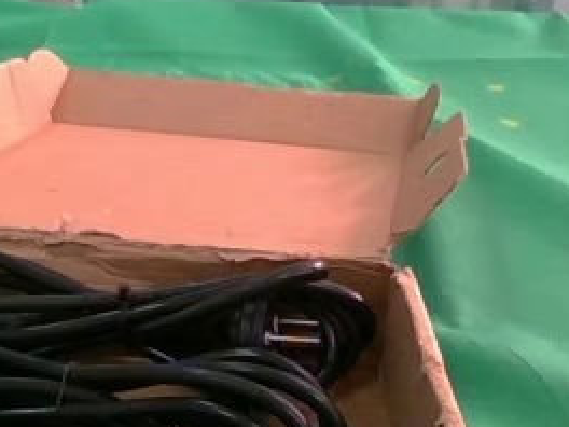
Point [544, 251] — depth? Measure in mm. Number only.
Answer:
440
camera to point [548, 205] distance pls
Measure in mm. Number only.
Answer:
474
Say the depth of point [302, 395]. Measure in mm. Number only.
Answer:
308
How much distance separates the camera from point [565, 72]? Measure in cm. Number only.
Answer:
62.7
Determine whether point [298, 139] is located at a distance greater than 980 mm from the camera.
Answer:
no
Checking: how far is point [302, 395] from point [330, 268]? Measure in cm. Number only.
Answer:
6.1
